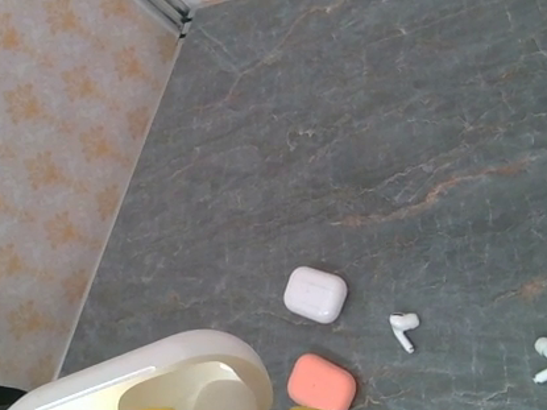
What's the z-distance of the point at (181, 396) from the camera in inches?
4.2 inches
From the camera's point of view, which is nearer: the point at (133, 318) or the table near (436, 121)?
the table near (436, 121)
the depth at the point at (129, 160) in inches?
33.1 inches
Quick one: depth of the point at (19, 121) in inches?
27.5 inches
